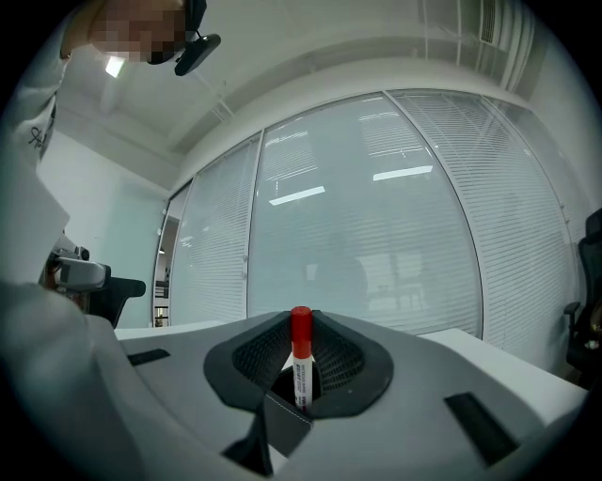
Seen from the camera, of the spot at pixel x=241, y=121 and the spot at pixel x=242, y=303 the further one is the spot at pixel x=241, y=121.
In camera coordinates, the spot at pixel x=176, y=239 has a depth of one hundred twenty-one centimetres.
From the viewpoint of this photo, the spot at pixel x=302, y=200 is seventy-two centimetres away.
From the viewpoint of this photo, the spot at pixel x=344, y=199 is sixty-three centimetres away.
